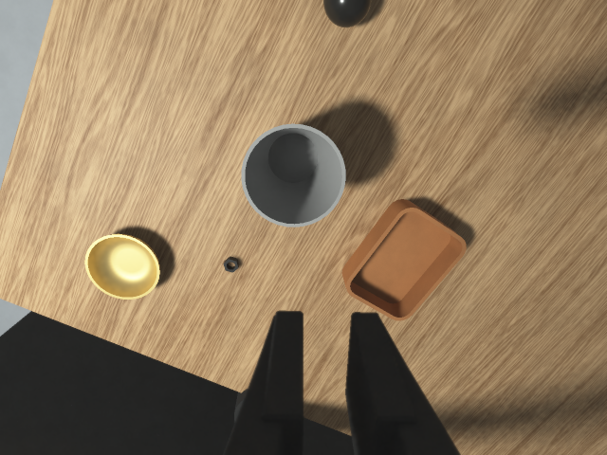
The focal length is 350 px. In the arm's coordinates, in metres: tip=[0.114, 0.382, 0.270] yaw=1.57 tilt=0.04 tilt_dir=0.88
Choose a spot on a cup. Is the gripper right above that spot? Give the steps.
Cup: at (293, 175)
Going straight down, the gripper lands at: (299, 159)
Error right in the image ≈ -0.005 m
Error up in the image ≈ -0.018 m
Image right, in the arm's axes = (cos(yaw), sin(yaw)) = (cos(1.57), sin(1.57)) = (0.001, 1.000)
Image up, in the arm's axes = (-sin(yaw), cos(yaw)) = (-1.000, 0.001)
Move = error right * image right + error up * image up = -0.005 * (0.001, 1.000) + (-0.018) * (-1.000, 0.001) = (0.018, -0.005) m
New position = tip + move = (0.114, 0.382) + (0.018, -0.005) = (0.132, 0.377) m
Distance to move = sqrt(0.018^2 + (-0.005)^2) = 0.019 m
Lined up (within 0.02 m)? 0.019 < 0.02, so yes
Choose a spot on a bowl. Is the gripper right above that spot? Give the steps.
Bowl: at (122, 266)
Going straight down, the gripper lands at: (299, 159)
Error right in the image ≈ -0.207 m
Error up in the image ≈ -0.131 m
Image right, in the arm's axes = (cos(yaw), sin(yaw)) = (cos(1.57), sin(1.57)) = (0.001, 1.000)
Image up, in the arm's axes = (-sin(yaw), cos(yaw)) = (-1.000, 0.001)
Move = error right * image right + error up * image up = -0.207 * (0.001, 1.000) + (-0.131) * (-1.000, 0.001) = (0.131, -0.207) m
New position = tip + move = (0.114, 0.382) + (0.131, -0.207) = (0.245, 0.175) m
Distance to move = sqrt(0.131^2 + (-0.207)^2) = 0.245 m
Lined up (within 0.02 m)? 0.245 >= 0.02, so no
